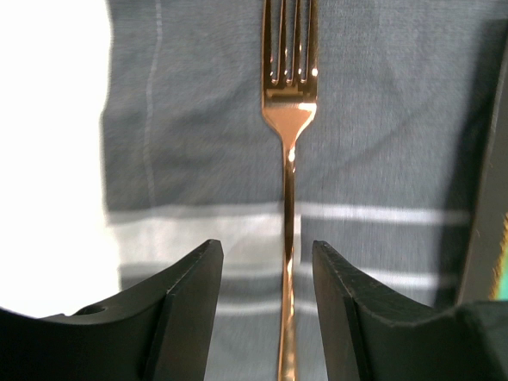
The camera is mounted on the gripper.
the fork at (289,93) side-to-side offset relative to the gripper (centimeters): right by 1.1
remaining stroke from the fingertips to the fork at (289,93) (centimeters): 4.2
